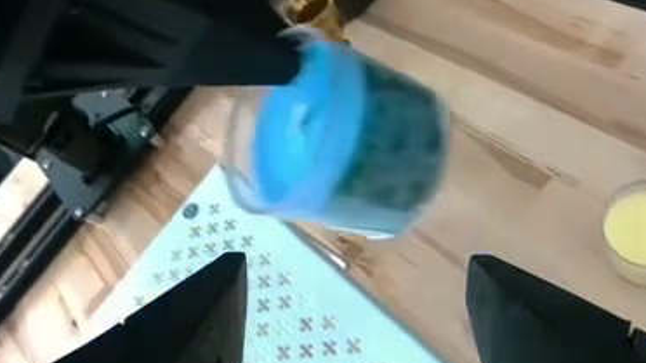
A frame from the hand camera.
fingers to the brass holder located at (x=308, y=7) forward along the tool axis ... 264 millimeters.
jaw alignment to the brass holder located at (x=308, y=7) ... Left by 15 millimeters, then up by 44 millimeters.
